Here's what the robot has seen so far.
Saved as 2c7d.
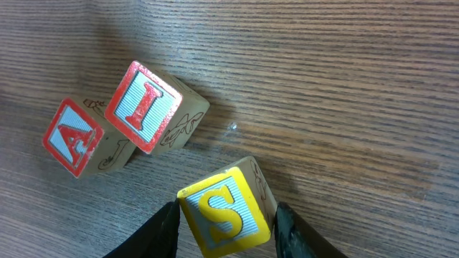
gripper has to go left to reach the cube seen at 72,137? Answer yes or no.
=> Yes.
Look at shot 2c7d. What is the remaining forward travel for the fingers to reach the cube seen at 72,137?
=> 25 mm.
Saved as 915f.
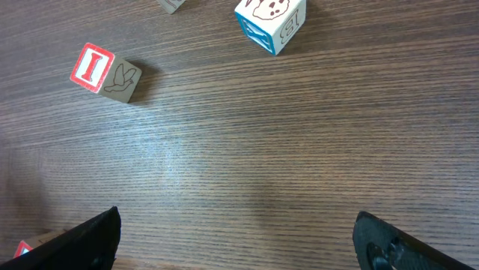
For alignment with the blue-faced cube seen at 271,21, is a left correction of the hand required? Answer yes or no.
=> No.
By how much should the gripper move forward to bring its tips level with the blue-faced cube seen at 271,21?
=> 79 mm.
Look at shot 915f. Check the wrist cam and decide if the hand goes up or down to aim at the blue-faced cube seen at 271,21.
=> Up.
